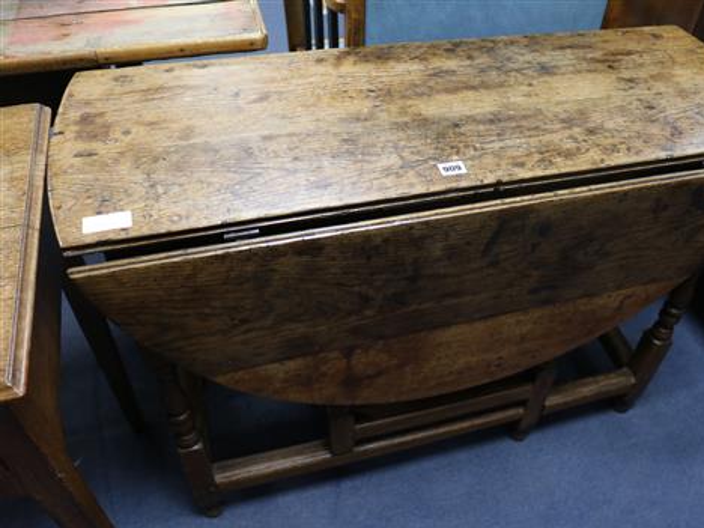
closer to camera (the surface at (x=612, y=140) vs the surface at (x=527, y=23)) - the surface at (x=612, y=140)
closer to camera (the surface at (x=695, y=333) vs the surface at (x=548, y=143)) - the surface at (x=548, y=143)
the wooden stretcher rail located at (x=414, y=438) distance from viewpoint - 1.7 m
the carved table leg located at (x=188, y=436) depth estimate - 1.5 m
the carved table leg located at (x=188, y=436) distance from the surface at (x=695, y=333) - 1.2 m
